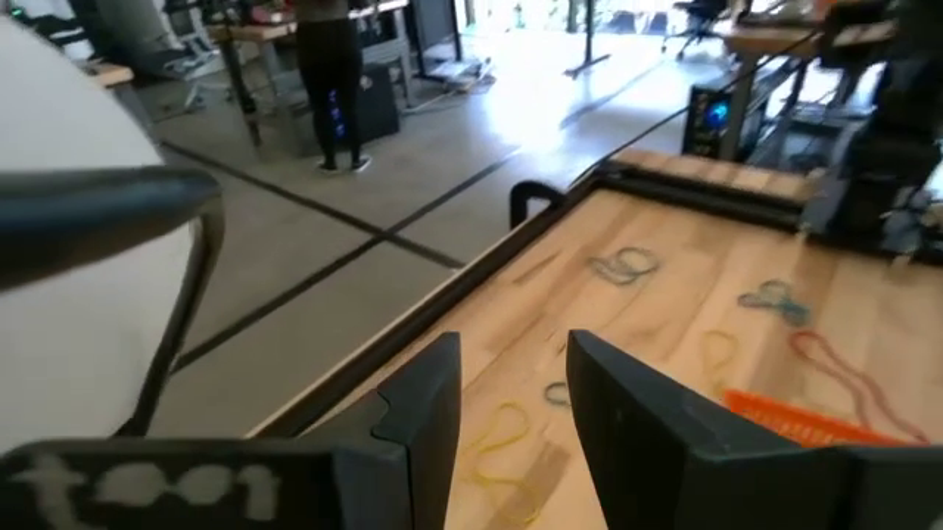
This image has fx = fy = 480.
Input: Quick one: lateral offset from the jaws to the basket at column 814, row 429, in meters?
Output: Right 0.25 meters.
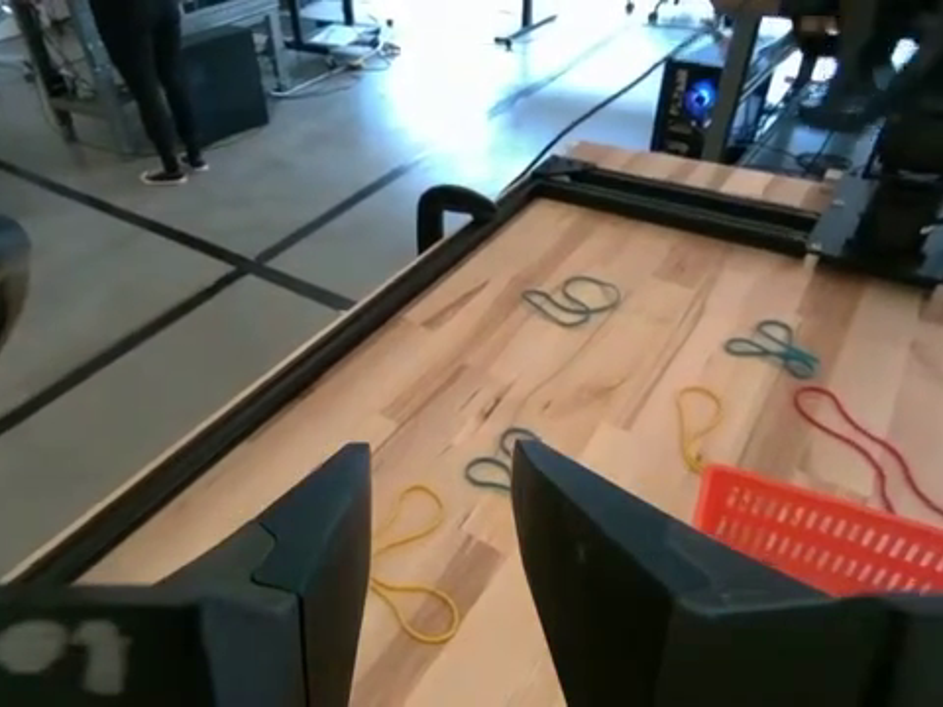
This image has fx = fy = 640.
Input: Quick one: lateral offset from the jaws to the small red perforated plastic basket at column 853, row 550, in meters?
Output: Right 0.26 meters.
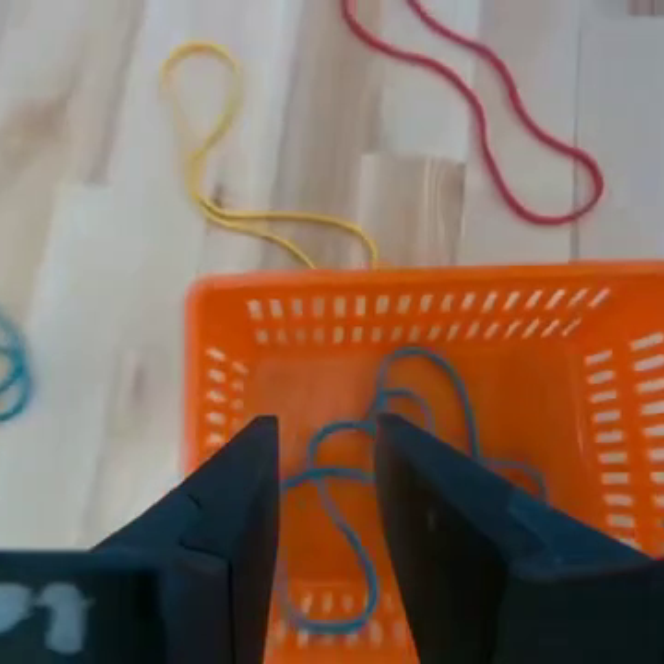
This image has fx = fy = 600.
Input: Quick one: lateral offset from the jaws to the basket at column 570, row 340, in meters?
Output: Right 0.10 meters.
